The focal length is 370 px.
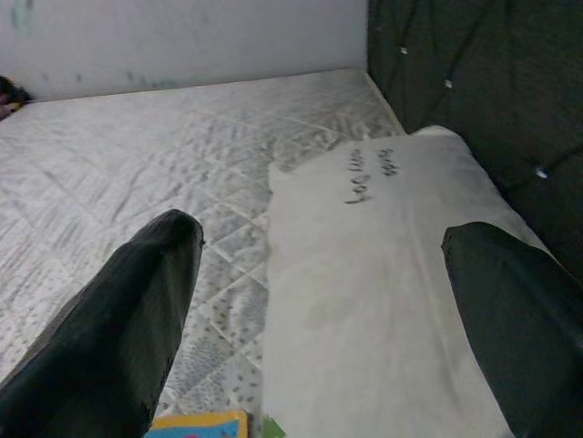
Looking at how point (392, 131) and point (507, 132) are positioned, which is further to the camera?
point (392, 131)

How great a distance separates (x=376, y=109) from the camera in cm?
102.0

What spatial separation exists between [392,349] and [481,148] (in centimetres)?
38.6

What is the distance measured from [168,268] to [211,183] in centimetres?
75.6

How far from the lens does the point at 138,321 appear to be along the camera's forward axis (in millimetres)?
65

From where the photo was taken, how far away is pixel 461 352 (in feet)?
0.92

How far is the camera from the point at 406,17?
820 millimetres

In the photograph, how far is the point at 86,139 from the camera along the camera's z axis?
106.6cm

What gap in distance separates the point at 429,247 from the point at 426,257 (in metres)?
0.01

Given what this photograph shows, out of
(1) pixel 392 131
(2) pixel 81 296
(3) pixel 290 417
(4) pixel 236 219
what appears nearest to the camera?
(2) pixel 81 296

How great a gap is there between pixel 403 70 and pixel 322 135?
24.3cm

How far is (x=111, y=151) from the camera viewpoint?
989 mm

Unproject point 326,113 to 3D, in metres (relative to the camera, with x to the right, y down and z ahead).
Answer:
(0.095, -0.284, 1.036)

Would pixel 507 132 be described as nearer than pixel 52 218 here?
Yes

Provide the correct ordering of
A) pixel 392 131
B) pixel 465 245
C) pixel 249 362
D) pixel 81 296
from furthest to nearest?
pixel 392 131
pixel 249 362
pixel 465 245
pixel 81 296

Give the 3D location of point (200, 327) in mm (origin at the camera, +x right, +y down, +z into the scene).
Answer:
(-130, 158, 526)

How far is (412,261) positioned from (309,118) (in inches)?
29.31

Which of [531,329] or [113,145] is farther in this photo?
[113,145]

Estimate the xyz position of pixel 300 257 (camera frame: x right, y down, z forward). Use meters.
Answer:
(0.009, 0.049, 0.434)

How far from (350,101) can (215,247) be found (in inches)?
25.73

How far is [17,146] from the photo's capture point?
3.540 feet

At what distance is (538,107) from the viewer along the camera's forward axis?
422mm

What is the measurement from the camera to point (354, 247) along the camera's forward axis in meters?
0.40
